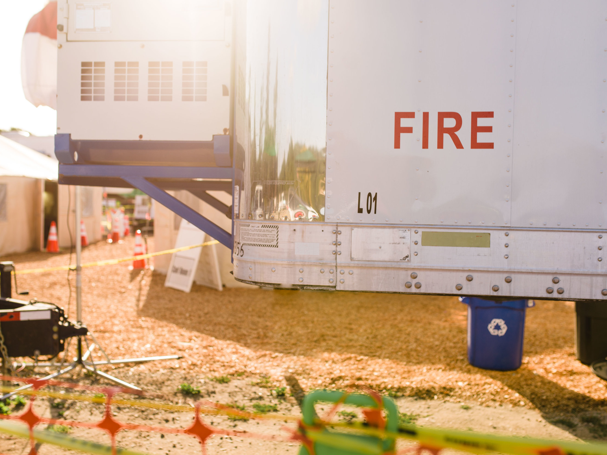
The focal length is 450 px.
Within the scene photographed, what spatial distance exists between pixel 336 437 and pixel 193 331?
4561 millimetres

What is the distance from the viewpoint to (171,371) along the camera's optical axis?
4.68 meters

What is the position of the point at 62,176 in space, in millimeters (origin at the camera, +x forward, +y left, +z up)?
(3497, 1890, 397)

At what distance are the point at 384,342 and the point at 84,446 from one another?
4394mm

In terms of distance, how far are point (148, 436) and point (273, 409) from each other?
41.4 inches

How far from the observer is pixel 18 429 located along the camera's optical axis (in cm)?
194

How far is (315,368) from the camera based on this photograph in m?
4.84

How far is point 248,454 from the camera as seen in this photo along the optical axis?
3288 mm

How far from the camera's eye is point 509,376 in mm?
4599

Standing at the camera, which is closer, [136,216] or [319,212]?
[319,212]

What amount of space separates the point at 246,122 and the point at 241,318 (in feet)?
15.0

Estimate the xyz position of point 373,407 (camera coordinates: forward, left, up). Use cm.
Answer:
(187, -29, -75)

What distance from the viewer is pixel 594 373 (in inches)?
175

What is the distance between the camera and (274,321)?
21.7 ft

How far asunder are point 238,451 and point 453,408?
1.91 m

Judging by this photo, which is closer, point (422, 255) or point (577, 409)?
point (422, 255)

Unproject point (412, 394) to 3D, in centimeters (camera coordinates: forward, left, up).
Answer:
(422, -102, -157)

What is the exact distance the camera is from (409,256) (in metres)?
2.36

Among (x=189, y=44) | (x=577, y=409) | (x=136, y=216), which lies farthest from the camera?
(x=136, y=216)

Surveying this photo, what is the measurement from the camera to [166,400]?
13.2 ft

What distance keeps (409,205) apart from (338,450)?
122 cm

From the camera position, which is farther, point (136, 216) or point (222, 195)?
point (136, 216)

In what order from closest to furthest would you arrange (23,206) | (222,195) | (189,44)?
(189,44)
(222,195)
(23,206)
